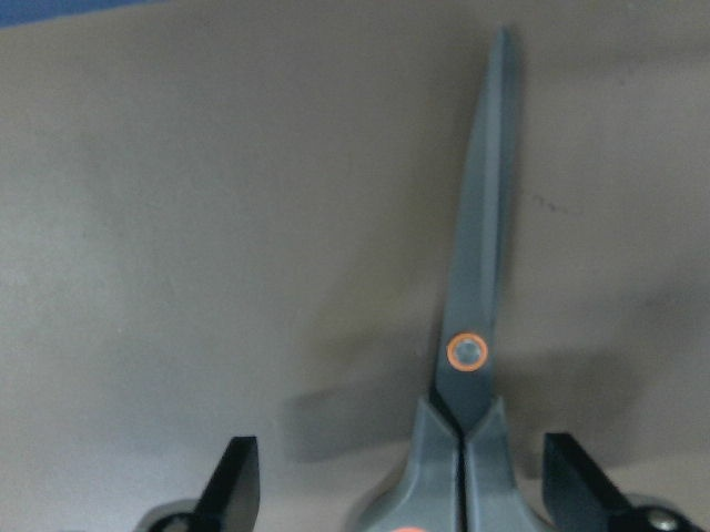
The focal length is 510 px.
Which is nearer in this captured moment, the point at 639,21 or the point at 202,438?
the point at 639,21

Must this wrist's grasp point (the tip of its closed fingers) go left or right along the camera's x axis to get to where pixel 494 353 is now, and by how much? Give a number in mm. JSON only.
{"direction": "right", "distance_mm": 26}

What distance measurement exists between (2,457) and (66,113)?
112 millimetres

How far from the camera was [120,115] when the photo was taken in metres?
0.138

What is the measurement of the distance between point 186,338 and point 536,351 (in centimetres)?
10.1

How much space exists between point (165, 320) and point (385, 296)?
0.065 m

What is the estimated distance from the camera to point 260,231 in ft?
0.466

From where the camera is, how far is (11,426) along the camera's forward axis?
6.37 inches

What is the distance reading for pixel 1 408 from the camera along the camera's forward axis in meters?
0.161

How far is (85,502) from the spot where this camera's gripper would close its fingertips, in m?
0.103

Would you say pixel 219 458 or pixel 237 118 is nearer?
pixel 237 118

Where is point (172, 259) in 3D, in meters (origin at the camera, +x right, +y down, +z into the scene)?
(-0.053, -0.001, 0.146)

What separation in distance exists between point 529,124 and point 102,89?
0.370 ft

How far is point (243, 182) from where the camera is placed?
0.139 m

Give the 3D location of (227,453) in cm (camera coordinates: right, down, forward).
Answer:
(-3.5, 5.0, 13.5)

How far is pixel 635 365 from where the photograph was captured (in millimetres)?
142

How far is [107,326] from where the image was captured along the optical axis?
5.97 inches

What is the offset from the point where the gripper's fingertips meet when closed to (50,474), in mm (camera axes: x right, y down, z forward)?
(-112, 9, 4)

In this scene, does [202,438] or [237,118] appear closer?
[237,118]

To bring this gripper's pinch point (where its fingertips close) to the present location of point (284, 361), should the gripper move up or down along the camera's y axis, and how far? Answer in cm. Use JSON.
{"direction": "up", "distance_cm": 3.0}

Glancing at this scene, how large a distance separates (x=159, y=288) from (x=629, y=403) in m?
0.138

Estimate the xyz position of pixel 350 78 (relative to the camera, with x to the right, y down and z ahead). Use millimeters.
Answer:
(-3, -48, 131)

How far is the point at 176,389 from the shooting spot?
0.155 m

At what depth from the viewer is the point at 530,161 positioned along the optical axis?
133mm

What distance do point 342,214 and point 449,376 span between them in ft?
0.173
